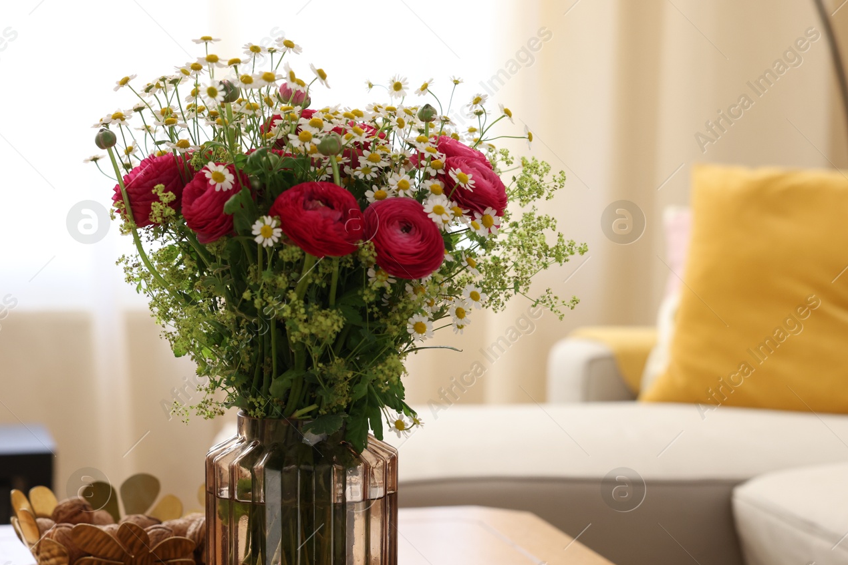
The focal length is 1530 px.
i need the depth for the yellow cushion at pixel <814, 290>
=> 248.9cm
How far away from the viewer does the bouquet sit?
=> 106.3cm
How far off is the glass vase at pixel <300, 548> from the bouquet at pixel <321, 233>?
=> 23.8cm
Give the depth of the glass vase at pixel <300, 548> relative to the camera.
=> 112.9cm
